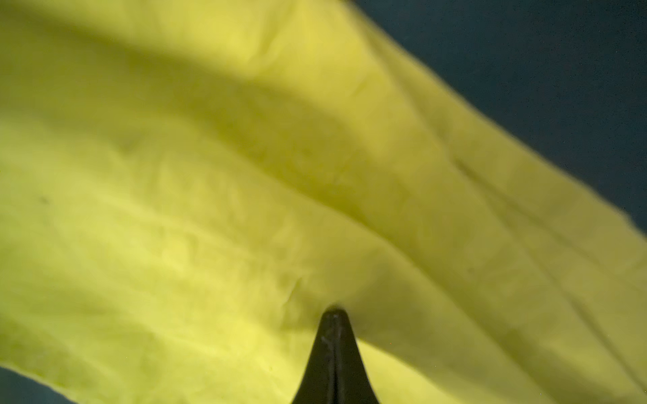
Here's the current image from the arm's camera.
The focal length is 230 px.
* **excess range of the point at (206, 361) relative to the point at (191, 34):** 4 cm.
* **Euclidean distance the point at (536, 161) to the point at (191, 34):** 13 cm.
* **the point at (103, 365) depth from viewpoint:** 11 cm.
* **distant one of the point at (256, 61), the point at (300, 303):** The point at (300, 303).
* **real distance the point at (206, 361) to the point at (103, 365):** 5 cm.
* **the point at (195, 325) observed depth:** 10 cm.
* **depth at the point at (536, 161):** 9 cm.
